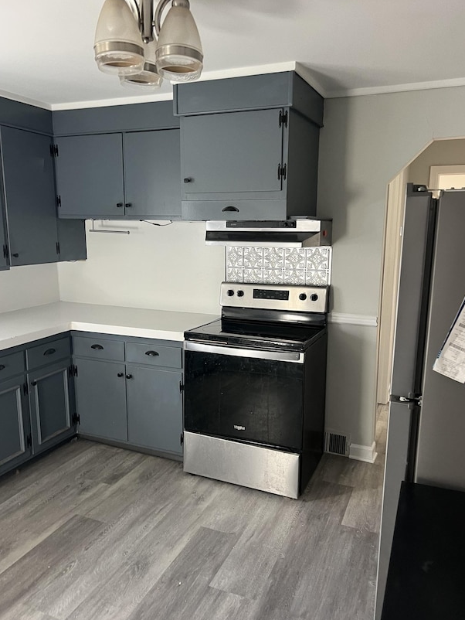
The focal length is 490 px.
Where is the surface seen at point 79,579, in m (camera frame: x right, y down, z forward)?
(-0.68, 1.20, 2.19)

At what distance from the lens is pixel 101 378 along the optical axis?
3.32m

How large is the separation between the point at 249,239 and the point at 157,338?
84 centimetres

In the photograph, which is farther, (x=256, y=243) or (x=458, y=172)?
(x=458, y=172)

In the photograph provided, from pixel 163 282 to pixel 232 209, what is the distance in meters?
1.08

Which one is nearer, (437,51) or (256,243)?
(437,51)

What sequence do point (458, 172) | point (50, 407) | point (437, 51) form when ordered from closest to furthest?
1. point (437, 51)
2. point (50, 407)
3. point (458, 172)

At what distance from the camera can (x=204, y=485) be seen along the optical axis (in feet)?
9.71

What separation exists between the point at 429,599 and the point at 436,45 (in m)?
2.20

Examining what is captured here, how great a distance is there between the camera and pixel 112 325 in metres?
3.21

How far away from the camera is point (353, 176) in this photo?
3.04 metres

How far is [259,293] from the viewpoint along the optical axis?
328 centimetres

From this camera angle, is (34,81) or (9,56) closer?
(9,56)

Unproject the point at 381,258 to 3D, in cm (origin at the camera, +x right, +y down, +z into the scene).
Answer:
(92, -32, 304)

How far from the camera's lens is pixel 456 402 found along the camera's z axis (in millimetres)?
1367

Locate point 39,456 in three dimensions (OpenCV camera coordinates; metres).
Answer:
(-1.28, 0.97, 3.25)

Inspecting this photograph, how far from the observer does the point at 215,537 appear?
2.48 metres

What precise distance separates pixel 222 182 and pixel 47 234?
1.51 m

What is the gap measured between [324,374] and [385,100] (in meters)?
1.71

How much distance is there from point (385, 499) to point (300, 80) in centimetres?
209

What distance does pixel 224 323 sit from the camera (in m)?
3.20

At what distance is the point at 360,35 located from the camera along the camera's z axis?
6.82ft

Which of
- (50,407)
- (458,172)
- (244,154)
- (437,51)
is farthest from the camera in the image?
(458,172)
